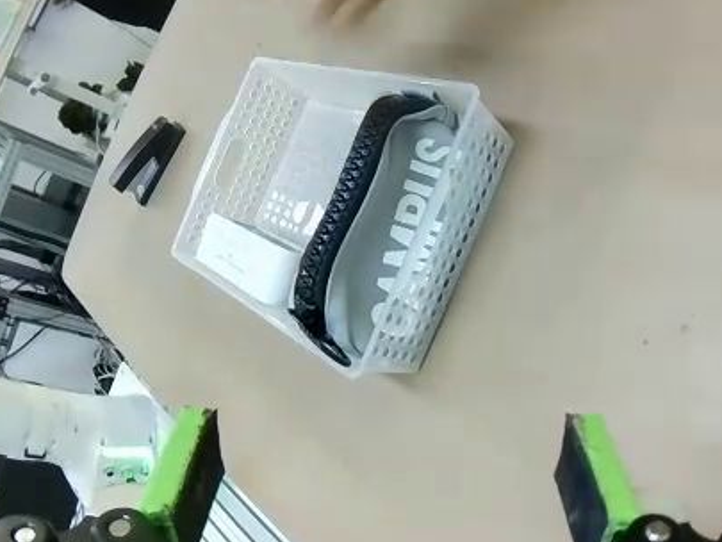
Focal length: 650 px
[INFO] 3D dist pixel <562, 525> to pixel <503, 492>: 5 centimetres
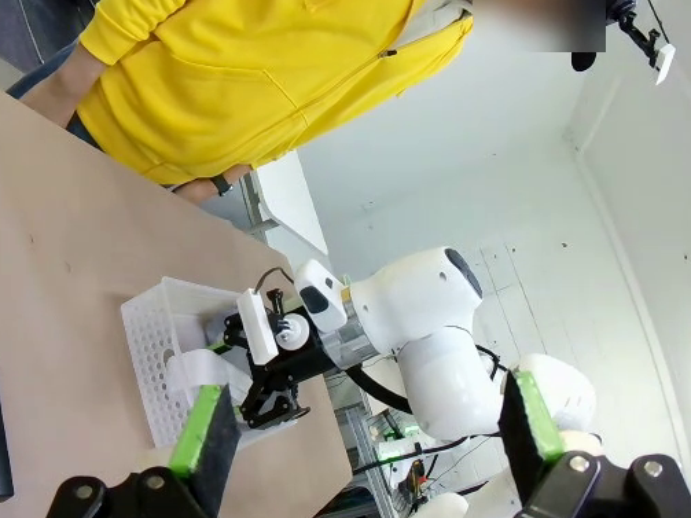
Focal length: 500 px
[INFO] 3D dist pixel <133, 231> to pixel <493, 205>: 270 centimetres
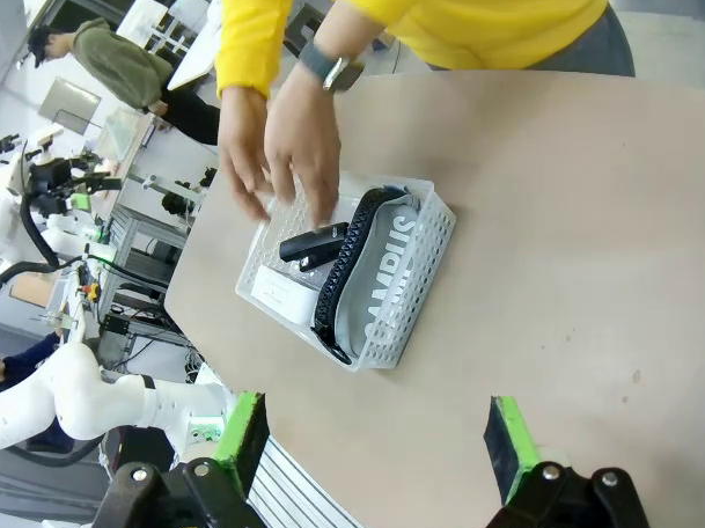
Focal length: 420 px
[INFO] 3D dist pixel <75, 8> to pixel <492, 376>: 691 centimetres
